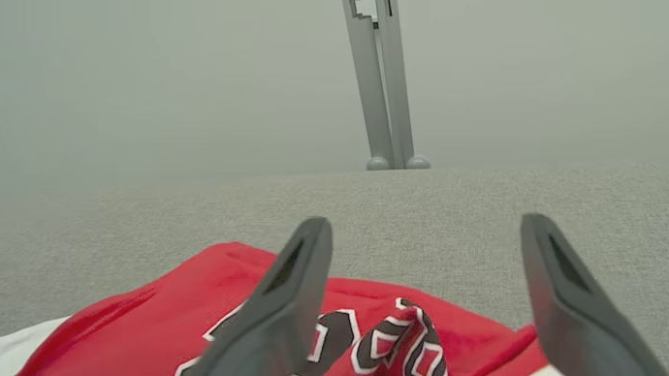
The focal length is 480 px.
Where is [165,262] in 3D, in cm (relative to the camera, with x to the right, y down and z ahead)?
(-13.1, 5.9, 40.2)

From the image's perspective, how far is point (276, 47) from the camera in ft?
2.499

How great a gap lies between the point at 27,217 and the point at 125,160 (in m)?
0.428

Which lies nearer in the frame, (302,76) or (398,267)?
(398,267)

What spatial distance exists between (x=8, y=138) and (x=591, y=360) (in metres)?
1.156

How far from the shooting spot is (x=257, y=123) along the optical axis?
33.10 inches

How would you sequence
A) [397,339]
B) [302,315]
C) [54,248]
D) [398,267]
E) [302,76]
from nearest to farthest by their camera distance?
1. [302,315]
2. [397,339]
3. [398,267]
4. [54,248]
5. [302,76]

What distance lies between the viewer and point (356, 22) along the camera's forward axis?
0.707m

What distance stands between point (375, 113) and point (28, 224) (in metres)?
0.471

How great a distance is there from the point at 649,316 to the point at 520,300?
7.4 centimetres

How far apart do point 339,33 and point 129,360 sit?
0.570m

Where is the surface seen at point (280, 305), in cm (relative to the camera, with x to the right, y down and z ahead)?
(-0.9, 2.1, 8.6)

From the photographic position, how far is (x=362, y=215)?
0.410 m

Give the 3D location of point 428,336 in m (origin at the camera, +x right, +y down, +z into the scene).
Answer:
(0.038, 0.061, 0.191)

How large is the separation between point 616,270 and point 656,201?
105mm

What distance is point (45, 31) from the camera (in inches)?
34.09

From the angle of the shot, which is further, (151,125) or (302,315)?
(151,125)

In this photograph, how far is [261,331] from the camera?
81 mm

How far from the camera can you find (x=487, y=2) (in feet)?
2.071

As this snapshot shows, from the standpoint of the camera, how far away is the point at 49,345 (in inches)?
12.32

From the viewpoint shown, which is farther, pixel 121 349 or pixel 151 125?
pixel 151 125

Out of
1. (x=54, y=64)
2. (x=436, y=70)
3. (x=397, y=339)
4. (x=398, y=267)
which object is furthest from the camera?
(x=54, y=64)

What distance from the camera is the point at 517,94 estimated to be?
679 millimetres
